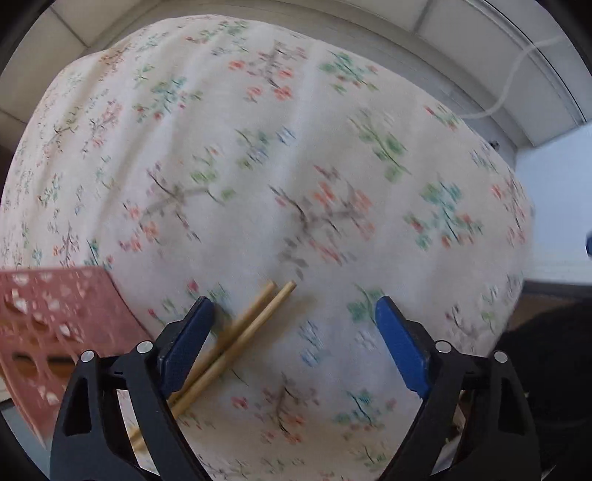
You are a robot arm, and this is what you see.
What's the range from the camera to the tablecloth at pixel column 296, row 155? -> Depth: 0.114 m.
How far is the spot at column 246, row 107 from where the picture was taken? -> The depth is 0.115 m.
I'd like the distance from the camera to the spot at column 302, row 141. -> Roughly 0.114 m.
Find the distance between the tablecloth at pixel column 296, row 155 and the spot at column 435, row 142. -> ~0.089 m
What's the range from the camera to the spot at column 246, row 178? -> I'd estimate 0.113 m.
